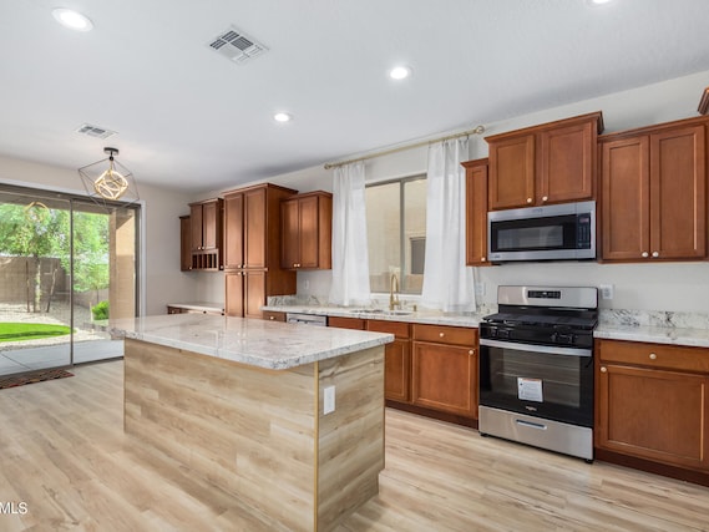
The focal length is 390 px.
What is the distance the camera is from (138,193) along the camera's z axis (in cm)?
582

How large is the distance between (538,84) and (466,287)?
1.74m

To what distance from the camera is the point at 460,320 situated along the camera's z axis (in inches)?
129

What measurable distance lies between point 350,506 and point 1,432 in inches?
117

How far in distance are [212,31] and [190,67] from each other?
48 cm

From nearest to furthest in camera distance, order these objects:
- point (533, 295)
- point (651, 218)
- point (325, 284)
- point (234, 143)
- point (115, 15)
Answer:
point (115, 15), point (651, 218), point (533, 295), point (234, 143), point (325, 284)

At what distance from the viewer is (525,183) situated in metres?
3.16

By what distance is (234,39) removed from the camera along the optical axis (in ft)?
7.64

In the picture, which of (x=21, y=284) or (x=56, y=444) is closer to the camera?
(x=56, y=444)

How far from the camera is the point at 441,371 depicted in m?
3.37

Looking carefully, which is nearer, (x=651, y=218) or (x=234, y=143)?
(x=651, y=218)

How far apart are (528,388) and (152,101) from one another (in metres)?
3.71

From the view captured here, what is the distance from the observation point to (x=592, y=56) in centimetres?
260

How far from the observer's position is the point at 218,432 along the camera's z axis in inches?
90.5

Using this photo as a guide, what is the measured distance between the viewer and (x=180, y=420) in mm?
2555

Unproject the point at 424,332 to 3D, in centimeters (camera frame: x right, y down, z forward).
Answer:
(61, 59, 347)

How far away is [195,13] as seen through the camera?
6.83ft

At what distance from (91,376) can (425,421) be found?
161 inches

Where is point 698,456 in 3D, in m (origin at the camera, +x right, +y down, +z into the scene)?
(2.07, 1.15, 2.42)

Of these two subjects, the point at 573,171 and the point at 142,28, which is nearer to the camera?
the point at 142,28

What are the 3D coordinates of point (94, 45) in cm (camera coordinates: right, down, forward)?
(-160, -135, 231)

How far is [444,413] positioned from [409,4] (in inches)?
120

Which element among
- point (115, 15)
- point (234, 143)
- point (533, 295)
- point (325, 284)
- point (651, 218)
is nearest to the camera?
point (115, 15)
